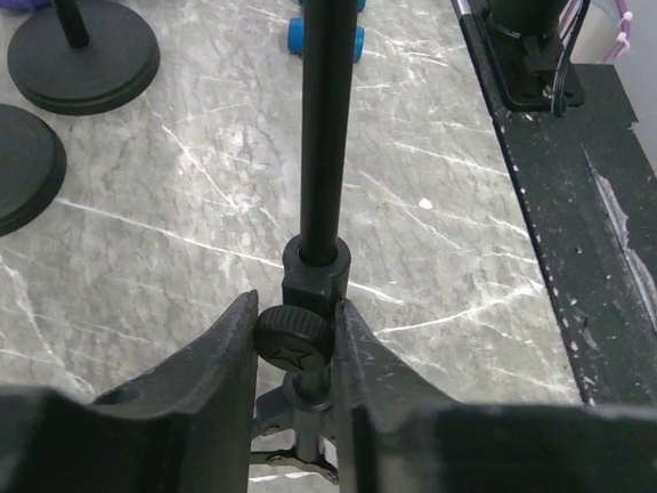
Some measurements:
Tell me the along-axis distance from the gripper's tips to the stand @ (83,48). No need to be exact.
28 cm.
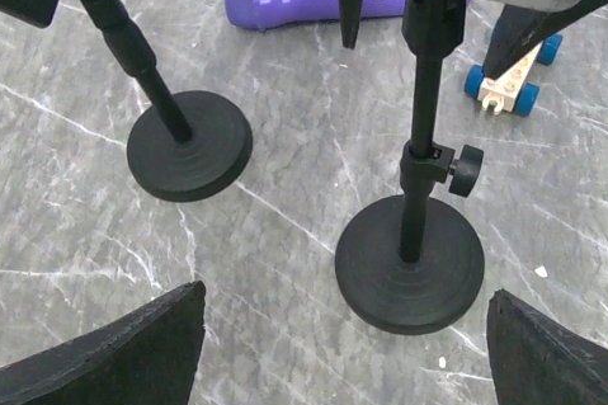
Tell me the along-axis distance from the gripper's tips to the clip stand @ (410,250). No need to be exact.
16 cm.
